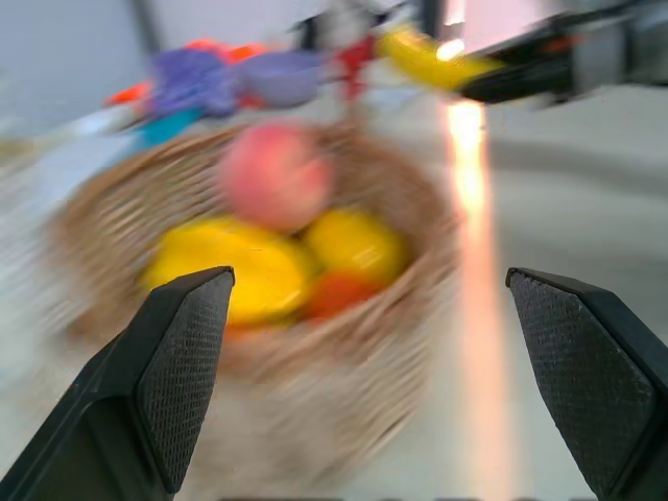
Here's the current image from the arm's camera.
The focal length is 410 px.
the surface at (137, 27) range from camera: 909 millimetres
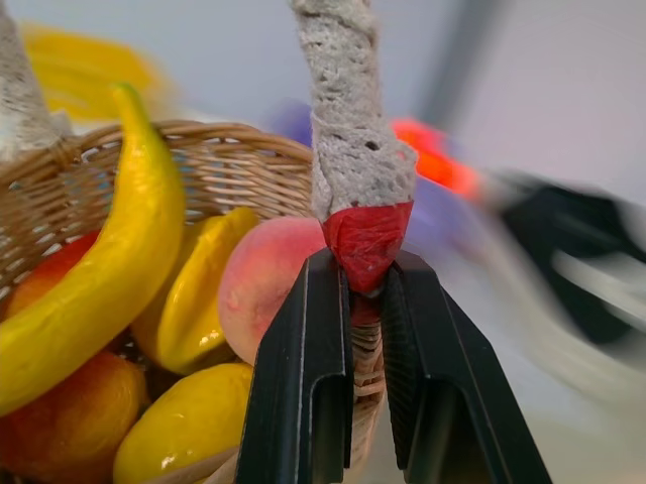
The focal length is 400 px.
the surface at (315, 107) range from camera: 75 millimetres
